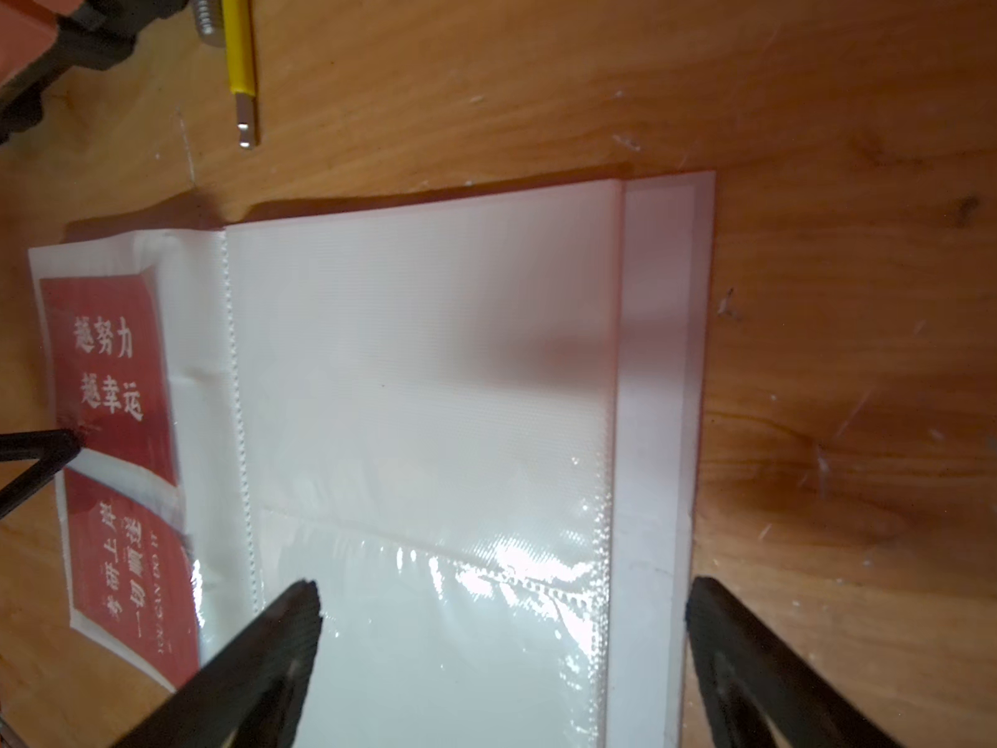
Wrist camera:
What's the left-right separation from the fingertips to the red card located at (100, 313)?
Left: 23.7 cm.
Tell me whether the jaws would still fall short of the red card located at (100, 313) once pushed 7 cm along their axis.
Yes.
